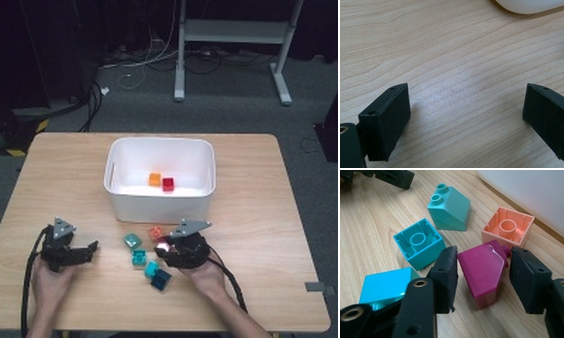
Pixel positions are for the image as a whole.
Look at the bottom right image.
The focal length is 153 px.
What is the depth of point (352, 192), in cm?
21.8
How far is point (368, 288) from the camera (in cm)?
9.4
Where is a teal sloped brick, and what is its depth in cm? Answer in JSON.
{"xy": [450, 204], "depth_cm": 13.7}
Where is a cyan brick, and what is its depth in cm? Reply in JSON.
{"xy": [387, 285], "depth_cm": 9.3}
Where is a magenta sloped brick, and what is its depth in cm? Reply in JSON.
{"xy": [483, 271], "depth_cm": 8.6}
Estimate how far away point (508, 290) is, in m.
0.11
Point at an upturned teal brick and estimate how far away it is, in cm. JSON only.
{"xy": [418, 245], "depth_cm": 12.0}
